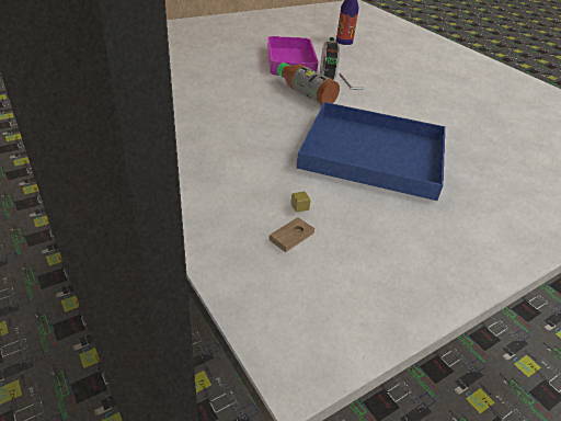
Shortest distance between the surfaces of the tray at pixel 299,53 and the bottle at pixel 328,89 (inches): 0.8
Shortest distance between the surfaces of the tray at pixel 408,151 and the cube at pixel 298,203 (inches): 3.4
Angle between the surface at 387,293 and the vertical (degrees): 90
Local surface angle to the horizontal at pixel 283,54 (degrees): 0
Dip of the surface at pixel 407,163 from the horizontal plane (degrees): 0
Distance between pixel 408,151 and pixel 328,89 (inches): 8.7
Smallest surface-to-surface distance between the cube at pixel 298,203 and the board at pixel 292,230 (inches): 0.8
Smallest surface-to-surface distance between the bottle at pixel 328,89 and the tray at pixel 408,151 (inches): 1.1
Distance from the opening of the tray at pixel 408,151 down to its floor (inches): 1.1
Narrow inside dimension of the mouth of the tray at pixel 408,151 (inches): 7.9
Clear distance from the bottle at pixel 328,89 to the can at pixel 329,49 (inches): 1.4
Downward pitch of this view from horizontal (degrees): 39
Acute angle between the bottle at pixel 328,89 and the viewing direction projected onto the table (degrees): 46
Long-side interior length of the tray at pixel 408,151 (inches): 9.3
